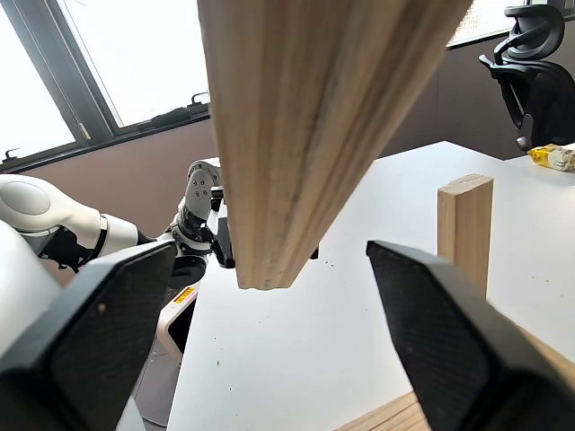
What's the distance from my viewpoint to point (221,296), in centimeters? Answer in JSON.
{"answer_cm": 50.8}

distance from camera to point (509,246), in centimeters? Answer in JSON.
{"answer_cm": 43.0}

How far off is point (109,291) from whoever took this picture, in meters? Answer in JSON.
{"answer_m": 0.066}

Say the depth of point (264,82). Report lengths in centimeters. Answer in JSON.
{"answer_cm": 6.1}

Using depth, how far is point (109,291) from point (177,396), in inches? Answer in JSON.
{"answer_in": 14.8}

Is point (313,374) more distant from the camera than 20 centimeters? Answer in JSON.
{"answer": true}

